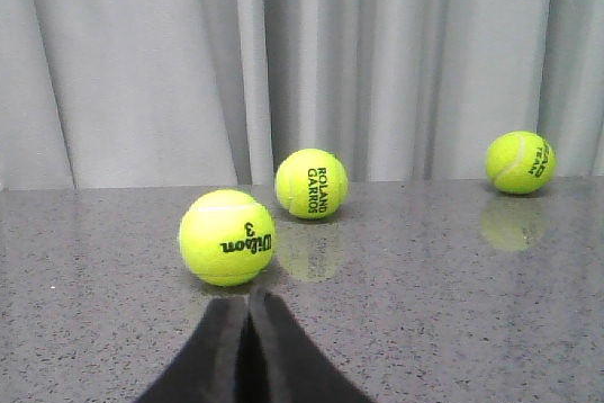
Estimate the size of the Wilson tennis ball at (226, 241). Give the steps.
True size ≈ 6.6 cm
Endpoints: (226, 189), (226, 285)
Size in the image = 285 - 189 = 96 px
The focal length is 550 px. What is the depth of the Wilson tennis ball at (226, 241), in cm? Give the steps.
Depth = focal length × true size / size in the image = 550 × 6.6 / 96 = 37.8 cm
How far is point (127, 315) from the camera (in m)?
0.361
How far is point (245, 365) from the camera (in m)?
0.104
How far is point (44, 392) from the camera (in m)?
0.286
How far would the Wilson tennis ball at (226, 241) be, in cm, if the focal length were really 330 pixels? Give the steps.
Depth = focal length × true size / size in the image = 330 × 6.6 / 96 = 22.7 cm
